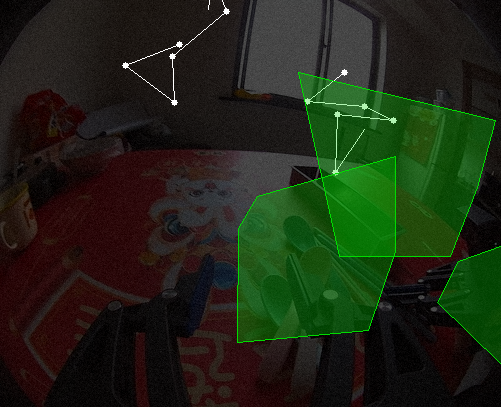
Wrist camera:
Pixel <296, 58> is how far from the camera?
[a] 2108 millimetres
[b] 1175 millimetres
[b]
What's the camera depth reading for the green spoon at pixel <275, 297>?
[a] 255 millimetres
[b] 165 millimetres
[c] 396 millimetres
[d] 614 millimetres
[b]
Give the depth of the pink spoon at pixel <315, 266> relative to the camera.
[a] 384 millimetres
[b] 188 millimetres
[b]
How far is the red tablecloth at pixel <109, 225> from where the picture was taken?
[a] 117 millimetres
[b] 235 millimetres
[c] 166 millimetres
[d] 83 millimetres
[b]
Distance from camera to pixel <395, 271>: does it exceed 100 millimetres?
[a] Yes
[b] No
[a]
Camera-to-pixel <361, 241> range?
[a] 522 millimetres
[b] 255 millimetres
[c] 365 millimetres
[b]
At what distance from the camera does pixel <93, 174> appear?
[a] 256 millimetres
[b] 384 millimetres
[b]
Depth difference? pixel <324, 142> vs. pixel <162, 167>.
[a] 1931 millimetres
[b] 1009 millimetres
[b]
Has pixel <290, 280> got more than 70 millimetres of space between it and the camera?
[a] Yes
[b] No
[a]
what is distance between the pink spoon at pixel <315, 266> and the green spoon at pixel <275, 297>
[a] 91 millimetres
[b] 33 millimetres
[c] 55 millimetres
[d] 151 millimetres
[c]
